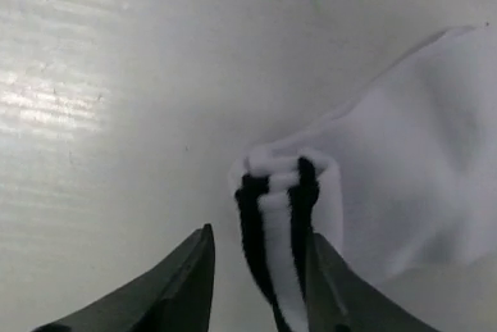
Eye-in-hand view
- Determine if the end effector, advanced 0.08 m along its pointing direction, would still be short of the white ribbed fabric sock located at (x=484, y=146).
Options: Yes | No
- No
- Do you need to move left to be aligned with the white ribbed fabric sock?
Options: No | Yes
- No
